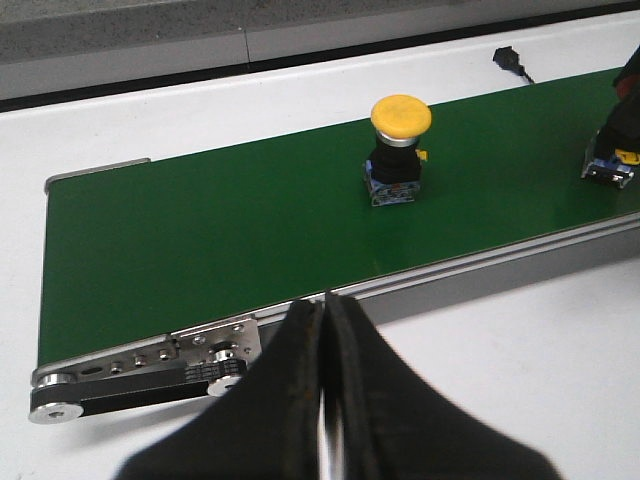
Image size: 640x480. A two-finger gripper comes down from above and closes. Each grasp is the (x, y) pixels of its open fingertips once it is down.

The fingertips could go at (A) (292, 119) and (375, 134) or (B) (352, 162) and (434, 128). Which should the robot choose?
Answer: B

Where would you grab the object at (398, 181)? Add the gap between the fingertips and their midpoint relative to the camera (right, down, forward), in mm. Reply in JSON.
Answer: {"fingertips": [[352, 141], [441, 153]], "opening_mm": 60, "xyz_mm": [50, -48, 329]}

